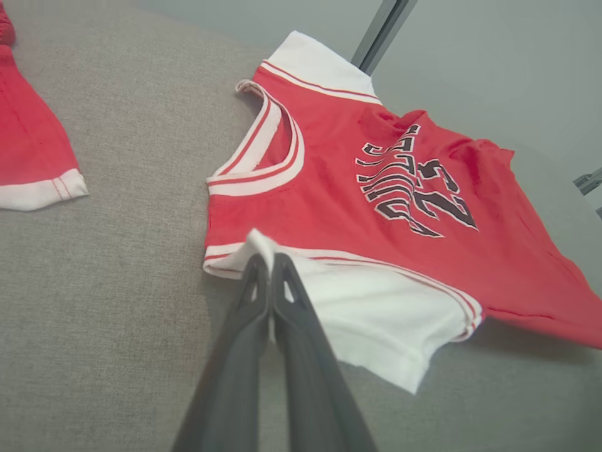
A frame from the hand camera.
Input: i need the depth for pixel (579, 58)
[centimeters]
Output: 78.5cm
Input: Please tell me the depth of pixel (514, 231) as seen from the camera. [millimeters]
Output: 348mm
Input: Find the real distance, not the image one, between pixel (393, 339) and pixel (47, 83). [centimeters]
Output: 32.2cm
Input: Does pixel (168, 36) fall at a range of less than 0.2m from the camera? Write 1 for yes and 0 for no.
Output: 0
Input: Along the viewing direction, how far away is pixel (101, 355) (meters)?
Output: 0.164m
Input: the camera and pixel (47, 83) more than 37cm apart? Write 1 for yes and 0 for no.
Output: 0
